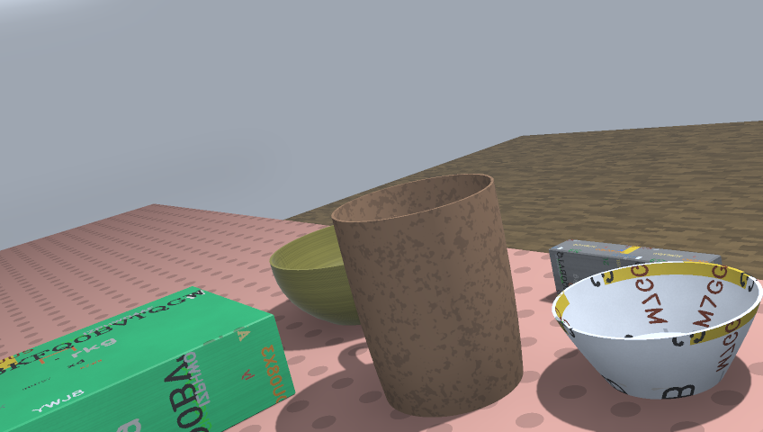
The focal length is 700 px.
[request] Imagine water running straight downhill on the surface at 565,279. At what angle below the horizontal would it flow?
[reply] About 90°
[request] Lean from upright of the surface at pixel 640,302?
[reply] About 27°
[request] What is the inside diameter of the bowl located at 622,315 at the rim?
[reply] About 9 cm
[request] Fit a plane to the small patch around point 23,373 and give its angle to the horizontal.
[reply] About 0°
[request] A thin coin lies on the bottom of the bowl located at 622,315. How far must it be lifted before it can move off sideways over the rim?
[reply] About 3 cm
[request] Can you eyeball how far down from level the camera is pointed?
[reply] About 12°
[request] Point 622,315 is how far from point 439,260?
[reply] About 12 cm
